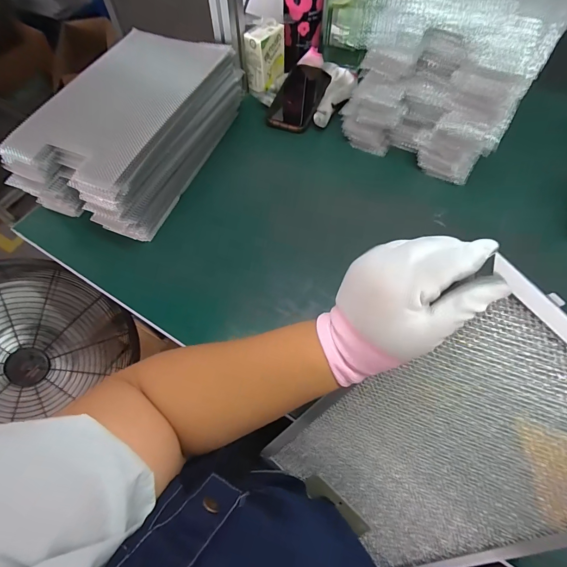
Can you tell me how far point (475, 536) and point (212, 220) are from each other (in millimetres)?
492

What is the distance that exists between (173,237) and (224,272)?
4.02 inches

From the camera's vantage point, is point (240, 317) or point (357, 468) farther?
point (240, 317)

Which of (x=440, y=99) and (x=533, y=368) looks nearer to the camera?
(x=533, y=368)

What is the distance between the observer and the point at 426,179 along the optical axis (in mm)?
582

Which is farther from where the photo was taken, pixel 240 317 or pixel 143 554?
pixel 240 317

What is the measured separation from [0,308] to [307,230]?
0.664m

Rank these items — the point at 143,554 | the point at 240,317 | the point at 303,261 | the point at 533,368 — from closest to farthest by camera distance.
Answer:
the point at 143,554, the point at 533,368, the point at 240,317, the point at 303,261

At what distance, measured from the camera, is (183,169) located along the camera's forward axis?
54.6 centimetres

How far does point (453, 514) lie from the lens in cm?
32.0

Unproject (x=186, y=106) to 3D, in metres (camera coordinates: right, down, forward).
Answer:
(-0.150, -0.270, 0.517)

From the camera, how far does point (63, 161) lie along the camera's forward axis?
497mm

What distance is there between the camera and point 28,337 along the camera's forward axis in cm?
70.8

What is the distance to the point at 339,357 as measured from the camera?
258 millimetres

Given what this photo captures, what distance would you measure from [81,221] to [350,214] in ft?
1.480

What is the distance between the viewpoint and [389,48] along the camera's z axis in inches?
17.74

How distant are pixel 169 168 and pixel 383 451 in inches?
18.91

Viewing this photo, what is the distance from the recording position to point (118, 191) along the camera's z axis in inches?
17.12

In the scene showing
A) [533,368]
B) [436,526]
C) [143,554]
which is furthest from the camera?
[436,526]

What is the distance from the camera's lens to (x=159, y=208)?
52.2 centimetres

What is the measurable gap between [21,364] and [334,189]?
71.5cm

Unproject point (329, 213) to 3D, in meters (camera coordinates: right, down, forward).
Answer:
(0.077, -0.119, 0.580)

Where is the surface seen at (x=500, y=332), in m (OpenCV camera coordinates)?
(0.157, 0.036, 0.251)
